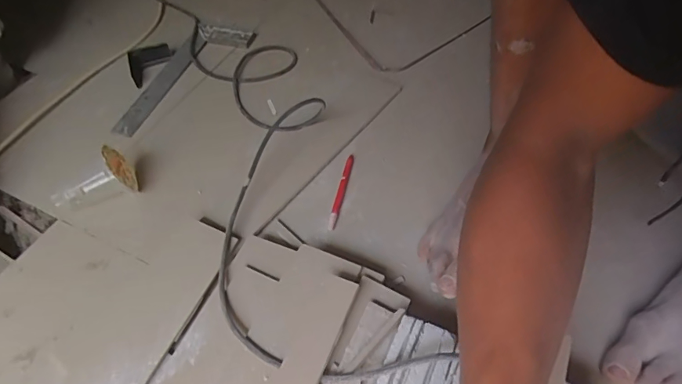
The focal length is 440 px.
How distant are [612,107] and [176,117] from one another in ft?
2.113

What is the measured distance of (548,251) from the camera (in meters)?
0.286

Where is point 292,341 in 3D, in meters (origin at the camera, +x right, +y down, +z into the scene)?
(-0.048, 0.150, 0.441)

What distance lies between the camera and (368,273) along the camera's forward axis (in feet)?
1.619

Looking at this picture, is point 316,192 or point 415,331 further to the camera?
point 316,192

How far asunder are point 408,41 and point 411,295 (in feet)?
1.894

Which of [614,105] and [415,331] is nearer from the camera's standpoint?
[614,105]

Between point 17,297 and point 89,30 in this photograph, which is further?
point 89,30

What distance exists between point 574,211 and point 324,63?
1.842 feet

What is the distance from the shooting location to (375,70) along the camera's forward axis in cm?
76.0

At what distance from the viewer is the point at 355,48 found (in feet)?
2.640

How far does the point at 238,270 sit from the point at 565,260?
1.150 feet

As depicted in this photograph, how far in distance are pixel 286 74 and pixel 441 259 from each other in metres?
0.444

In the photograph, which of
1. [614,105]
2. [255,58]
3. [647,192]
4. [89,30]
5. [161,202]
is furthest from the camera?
[89,30]

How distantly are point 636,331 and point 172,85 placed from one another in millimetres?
740

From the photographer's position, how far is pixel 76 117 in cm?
73.9

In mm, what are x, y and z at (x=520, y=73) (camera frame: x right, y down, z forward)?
(175, -115, 427)

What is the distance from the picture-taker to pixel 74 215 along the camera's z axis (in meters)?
0.604

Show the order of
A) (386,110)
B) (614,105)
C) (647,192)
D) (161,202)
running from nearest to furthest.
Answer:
(614,105) → (647,192) → (161,202) → (386,110)

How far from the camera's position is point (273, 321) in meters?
0.460

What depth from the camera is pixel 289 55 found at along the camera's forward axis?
78.6 centimetres

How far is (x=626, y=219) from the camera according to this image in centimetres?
52.1

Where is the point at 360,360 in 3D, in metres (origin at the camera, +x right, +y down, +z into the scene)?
(0.019, 0.163, 0.425)
